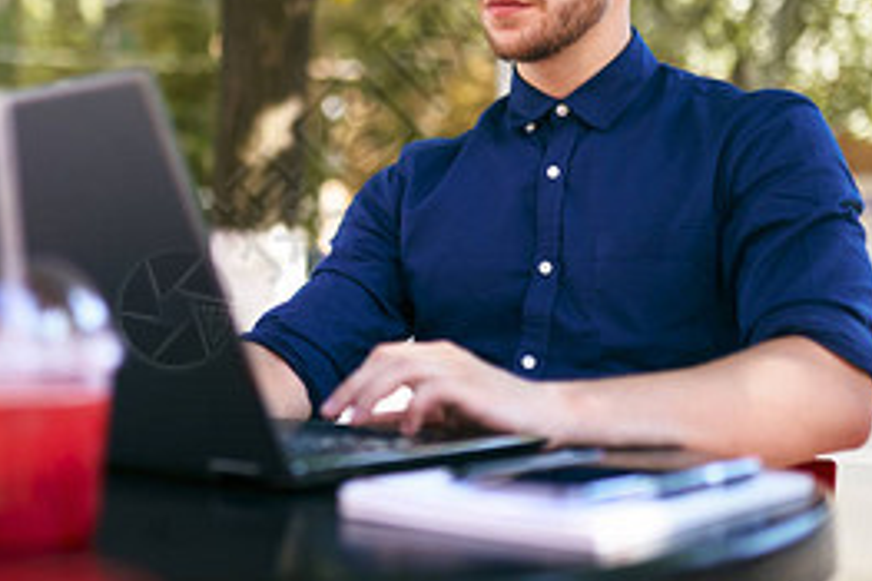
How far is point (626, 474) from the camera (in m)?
1.420
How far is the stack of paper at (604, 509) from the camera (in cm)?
126.1
